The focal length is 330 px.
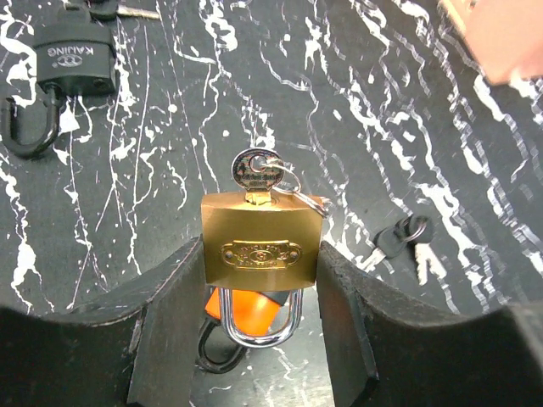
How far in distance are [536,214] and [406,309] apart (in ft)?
0.99

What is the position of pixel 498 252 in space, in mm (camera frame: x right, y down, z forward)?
(196, 39, 276)

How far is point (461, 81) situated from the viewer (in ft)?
1.11

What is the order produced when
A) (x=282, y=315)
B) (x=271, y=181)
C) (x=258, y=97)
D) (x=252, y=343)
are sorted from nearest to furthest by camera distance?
(x=271, y=181) < (x=252, y=343) < (x=282, y=315) < (x=258, y=97)

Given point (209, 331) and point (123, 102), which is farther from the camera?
point (123, 102)

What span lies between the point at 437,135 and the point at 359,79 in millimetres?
90

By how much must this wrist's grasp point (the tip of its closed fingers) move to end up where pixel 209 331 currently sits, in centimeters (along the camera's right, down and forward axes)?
(-3.4, 6.2, 6.5)

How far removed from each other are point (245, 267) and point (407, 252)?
0.18m

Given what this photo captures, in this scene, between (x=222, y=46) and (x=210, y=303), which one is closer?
(x=210, y=303)

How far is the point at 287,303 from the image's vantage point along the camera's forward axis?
234 millimetres

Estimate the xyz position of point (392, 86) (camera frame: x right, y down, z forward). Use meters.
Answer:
(0.123, -0.116, 0.321)

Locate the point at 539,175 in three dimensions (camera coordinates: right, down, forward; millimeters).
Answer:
(260, -28, 312)

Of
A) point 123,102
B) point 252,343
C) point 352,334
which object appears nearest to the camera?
point 352,334

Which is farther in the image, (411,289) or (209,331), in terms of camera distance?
(209,331)

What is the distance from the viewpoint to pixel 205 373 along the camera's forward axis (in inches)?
8.34

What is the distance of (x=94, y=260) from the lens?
224 millimetres

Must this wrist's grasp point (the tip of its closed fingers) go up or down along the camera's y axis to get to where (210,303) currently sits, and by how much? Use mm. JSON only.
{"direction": "down", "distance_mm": 43}

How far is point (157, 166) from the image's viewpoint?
0.26 metres

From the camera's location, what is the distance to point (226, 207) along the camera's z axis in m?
0.13

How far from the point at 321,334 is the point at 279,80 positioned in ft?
0.71

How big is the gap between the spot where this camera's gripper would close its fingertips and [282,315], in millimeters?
102

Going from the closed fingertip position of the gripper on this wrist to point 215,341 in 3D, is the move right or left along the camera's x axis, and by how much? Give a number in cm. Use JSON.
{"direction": "left", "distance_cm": 3.1}

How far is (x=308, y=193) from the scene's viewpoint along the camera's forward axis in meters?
0.27

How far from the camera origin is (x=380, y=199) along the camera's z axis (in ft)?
0.90

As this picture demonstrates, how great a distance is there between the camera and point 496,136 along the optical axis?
0.32 metres

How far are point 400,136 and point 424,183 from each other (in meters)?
0.05

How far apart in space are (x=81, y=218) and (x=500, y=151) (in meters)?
0.37
